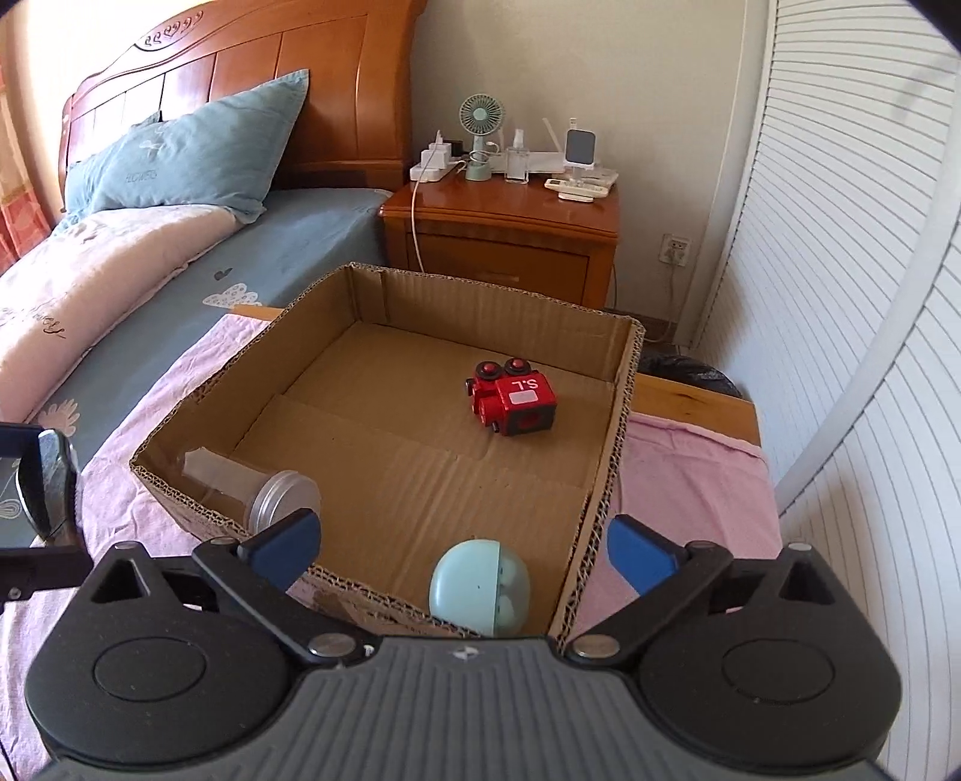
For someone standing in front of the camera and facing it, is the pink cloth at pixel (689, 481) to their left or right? left
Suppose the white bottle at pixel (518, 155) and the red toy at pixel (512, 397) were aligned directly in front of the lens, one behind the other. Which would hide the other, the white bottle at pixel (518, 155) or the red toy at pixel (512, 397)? the red toy
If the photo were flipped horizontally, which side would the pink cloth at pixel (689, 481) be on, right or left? left
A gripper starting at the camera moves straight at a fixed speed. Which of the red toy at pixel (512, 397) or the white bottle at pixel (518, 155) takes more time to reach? the white bottle
